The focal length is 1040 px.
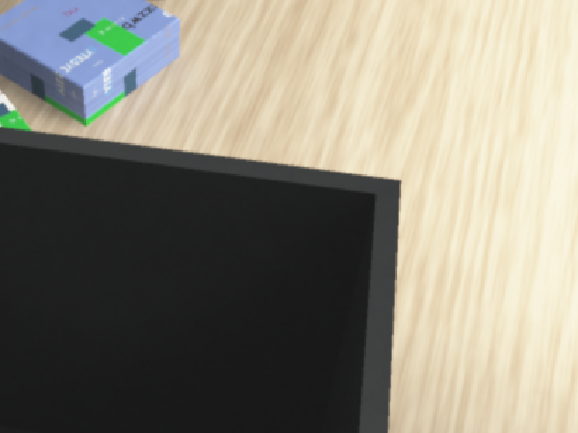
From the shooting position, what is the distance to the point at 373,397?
0.252 metres

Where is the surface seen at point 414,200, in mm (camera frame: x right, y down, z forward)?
(63, -8, 535)

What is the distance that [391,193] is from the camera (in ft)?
0.979

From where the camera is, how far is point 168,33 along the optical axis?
572mm

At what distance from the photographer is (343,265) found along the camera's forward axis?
32.2 cm

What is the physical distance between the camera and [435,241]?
0.518 meters

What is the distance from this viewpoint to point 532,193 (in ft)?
1.792

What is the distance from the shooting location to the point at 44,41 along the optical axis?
21.71 inches

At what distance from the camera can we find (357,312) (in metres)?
0.301

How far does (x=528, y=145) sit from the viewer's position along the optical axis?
570 millimetres
